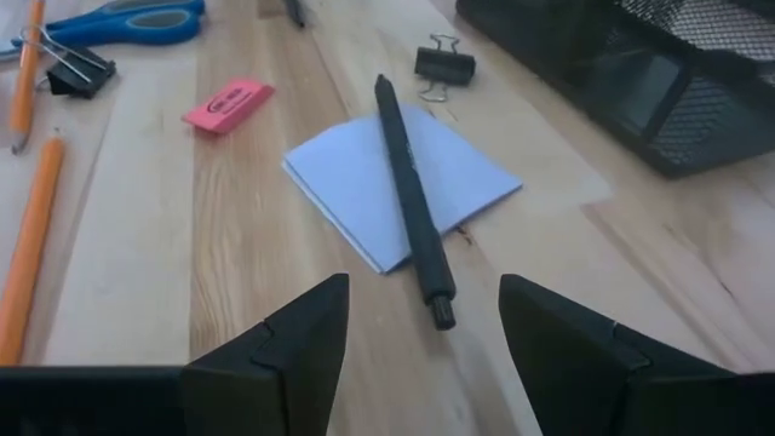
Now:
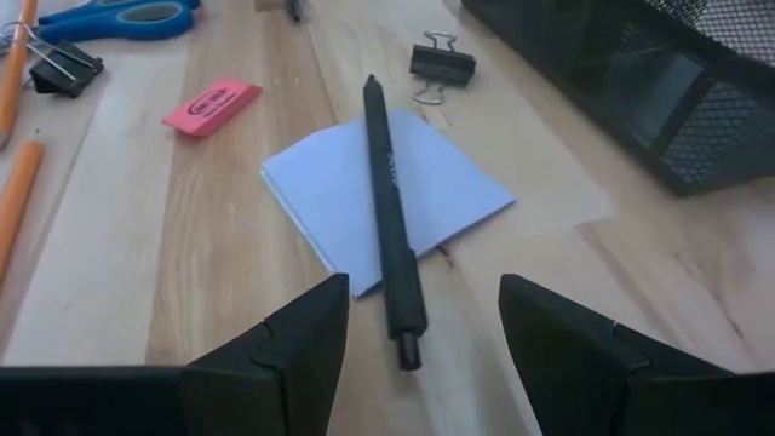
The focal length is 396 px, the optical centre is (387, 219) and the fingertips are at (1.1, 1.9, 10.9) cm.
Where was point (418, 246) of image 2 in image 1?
[439, 225]
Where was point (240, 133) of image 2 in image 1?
[257, 129]
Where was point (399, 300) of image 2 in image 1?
[428, 271]
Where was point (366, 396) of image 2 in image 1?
[400, 359]
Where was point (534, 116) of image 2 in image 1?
[533, 113]
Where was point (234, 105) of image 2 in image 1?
[250, 104]
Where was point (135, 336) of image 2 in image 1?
[175, 316]
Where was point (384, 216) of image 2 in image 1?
[408, 198]
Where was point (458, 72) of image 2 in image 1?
[459, 72]
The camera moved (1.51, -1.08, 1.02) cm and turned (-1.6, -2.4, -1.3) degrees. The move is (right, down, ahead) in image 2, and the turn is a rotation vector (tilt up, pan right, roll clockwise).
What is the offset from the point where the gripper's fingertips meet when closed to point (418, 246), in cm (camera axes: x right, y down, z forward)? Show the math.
Same point in image 1: (439, 225)
Lens distortion: small
Corrected for the turn = (439, 225) rotated by (1.6, 2.4, 1.3) degrees = (456, 215)
Shift in x = 456 - 418 = 38 px
Pixels from centre = 456 - 387 = 69 px
Depth = (focal length * move right - pixels from centre * move ahead) / shift = (396 * 1.51 - 69 * 1.02) / 38 = (597.96 - 70.38) / 38 = 527.58 / 38 = 13.9 cm
Right of the camera = (x - centre x) * depth / focal length = (418 - 387) * 13.9 / 396 = 1.1 cm
Down from the camera = (y - centre y) * depth / focal length = (246 - 219) * 13.9 / 396 = 0.9 cm
From the fingertips = (right, down, depth) - fingertips = (1.1, 0.9, 13.9) - (1.1, 1.9, 10.9) = (0.0, -1.0, 3.0) cm
Between the fingers? no
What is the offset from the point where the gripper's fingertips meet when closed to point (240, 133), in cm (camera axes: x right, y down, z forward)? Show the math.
Same point in image 1: (257, 129)
Lens distortion: small
Corrected for the turn = (257, 129) rotated by (1.6, 2.4, 1.3) degrees = (276, 116)
Shift in x = 276 - 240 = 36 px
Pixels from centre = 276 - 387 = -111 px
Depth = (focal length * move right - pixels from centre * move ahead) / shift = (396 * 1.51 - (-111) * 1.02) / 36 = (597.96 - (-113.22)) / 36 = 711.18 / 36 = 19.8 cm
Right of the camera = (x - centre x) * depth / focal length = (240 - 387) * 19.8 / 396 = -7.3 cm
Down from the camera = (y - centre y) * depth / focal length = (133 - 219) * 19.8 / 396 = -4.3 cm
From the fingertips = (right, down, depth) - fingertips = (-7.3, -4.3, 19.8) - (1.1, 1.9, 10.9) = (-8.4, -6.2, 8.9) cm
Between the fingers? no
